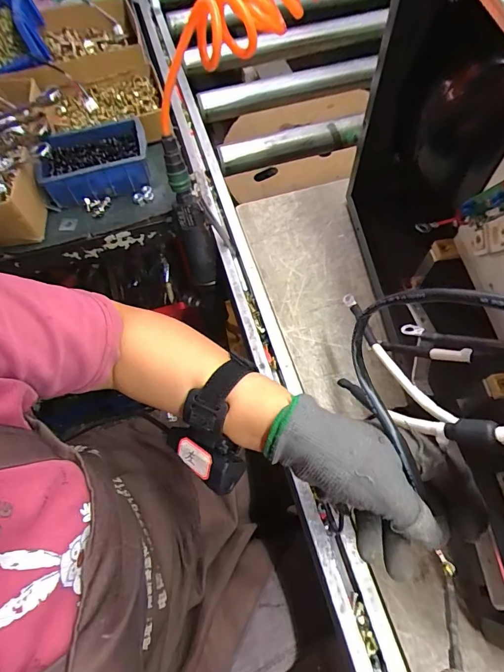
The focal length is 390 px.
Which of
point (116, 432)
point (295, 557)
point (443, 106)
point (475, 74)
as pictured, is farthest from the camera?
point (116, 432)

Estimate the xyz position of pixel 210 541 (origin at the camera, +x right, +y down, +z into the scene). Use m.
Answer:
(-0.052, 0.255, 0.488)

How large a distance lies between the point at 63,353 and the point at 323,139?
0.57 m

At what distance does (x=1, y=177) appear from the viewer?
0.51 metres

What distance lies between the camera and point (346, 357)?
0.45 m

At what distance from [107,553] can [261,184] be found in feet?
2.46

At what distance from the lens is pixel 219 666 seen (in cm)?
42.5

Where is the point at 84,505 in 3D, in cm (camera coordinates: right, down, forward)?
(-10.3, 10.4, 24.2)

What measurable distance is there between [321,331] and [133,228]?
0.28m

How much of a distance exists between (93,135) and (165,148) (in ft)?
0.57

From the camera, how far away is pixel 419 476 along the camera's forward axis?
0.895 ft

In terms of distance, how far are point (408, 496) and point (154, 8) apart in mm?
909

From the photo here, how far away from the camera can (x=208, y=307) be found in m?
0.63

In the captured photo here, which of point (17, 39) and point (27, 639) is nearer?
point (27, 639)

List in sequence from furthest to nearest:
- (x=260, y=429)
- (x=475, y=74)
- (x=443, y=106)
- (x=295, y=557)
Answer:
(x=295, y=557) → (x=443, y=106) → (x=475, y=74) → (x=260, y=429)

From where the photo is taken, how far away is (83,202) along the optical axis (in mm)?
523

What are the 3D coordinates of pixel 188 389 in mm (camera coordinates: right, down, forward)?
(-50, 42, 308)

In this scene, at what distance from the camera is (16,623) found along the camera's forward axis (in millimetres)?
191

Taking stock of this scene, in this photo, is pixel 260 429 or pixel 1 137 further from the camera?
pixel 1 137

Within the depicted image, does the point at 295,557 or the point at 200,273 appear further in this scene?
the point at 200,273

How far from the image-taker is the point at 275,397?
28.2cm

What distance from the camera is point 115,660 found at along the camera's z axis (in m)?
0.23

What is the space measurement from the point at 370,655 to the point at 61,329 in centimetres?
36.3
